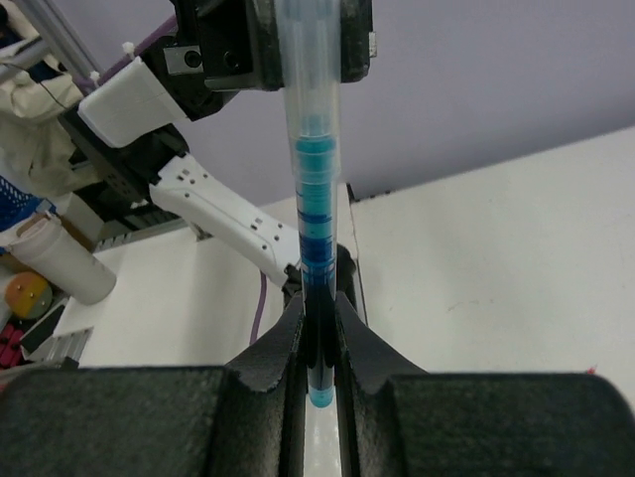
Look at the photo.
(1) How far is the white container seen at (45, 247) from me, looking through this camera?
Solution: 0.649 meters
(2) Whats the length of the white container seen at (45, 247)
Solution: 0.180 meters
